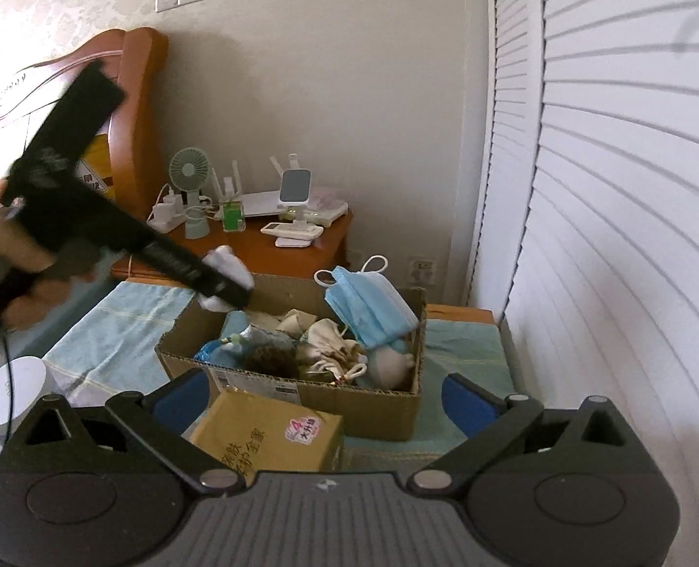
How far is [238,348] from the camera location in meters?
0.296

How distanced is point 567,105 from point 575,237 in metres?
0.125

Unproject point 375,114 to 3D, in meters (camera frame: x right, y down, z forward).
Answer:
(0.069, -0.419, 0.830)

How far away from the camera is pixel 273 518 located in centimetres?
4.3

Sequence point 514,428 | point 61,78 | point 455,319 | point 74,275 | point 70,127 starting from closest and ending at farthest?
point 514,428, point 70,127, point 74,275, point 455,319, point 61,78

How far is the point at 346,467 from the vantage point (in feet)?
0.851

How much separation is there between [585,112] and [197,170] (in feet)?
2.477

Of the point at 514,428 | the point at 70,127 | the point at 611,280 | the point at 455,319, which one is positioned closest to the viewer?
the point at 514,428

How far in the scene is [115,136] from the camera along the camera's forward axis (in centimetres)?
73.6

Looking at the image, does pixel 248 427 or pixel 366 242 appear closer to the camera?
pixel 248 427

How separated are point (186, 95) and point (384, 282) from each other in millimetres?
894

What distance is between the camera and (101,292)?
681mm

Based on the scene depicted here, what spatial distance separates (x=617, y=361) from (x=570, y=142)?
0.642ft

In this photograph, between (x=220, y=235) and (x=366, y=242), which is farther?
(x=366, y=242)

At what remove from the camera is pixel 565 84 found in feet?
0.844

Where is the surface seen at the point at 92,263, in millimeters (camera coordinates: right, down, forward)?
(-137, -12, 158)

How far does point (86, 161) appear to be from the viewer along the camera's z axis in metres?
0.674

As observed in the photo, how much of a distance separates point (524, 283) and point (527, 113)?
0.201 metres

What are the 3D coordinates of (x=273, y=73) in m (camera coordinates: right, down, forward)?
(-0.188, -0.547, 0.808)

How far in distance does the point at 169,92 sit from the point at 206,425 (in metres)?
0.996

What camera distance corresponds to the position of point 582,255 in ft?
0.812

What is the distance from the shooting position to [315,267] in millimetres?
671

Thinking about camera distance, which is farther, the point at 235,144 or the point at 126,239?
the point at 235,144
